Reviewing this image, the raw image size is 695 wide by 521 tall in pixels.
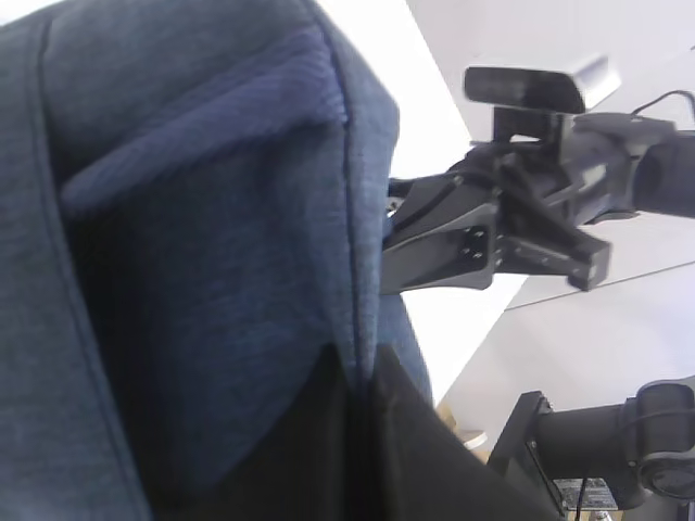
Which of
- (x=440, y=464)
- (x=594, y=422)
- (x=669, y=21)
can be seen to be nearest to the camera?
(x=440, y=464)

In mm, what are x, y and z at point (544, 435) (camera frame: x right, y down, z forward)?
(182, 178, 497)

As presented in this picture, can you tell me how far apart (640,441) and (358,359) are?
1.484 feet

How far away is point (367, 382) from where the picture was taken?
0.10m

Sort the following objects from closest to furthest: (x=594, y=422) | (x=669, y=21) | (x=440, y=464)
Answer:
(x=440, y=464) < (x=594, y=422) < (x=669, y=21)

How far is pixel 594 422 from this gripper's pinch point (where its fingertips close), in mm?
441

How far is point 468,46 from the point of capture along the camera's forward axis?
112.2cm

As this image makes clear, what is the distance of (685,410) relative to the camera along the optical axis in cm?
44.1

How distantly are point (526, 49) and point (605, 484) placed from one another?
849 mm

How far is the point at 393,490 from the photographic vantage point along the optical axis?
67mm

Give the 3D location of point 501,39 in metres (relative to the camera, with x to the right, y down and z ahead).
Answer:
(0.309, -0.410, 1.084)

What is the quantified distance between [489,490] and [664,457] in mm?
463

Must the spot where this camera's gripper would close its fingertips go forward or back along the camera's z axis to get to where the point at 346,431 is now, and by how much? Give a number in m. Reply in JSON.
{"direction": "back", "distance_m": 0.033}

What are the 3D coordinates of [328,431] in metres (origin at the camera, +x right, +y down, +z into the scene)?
(-0.003, 0.029, 0.081)

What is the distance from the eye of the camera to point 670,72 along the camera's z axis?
958 mm

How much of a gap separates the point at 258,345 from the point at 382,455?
39 mm

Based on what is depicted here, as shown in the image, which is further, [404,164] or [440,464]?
[404,164]

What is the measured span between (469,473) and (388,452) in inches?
0.46

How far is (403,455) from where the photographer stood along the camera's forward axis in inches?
2.96

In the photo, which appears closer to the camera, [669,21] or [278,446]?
[278,446]

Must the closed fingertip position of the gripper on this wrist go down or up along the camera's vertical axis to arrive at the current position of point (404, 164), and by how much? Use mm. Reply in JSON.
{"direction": "up", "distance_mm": 122}

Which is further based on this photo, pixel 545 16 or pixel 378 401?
pixel 545 16

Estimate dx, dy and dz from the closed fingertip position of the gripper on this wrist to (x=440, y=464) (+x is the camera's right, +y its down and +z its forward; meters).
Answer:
(0.010, -0.002, -0.047)

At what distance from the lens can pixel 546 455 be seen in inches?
19.42

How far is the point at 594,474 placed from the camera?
0.48 m

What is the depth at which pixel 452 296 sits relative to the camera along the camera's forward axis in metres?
0.60
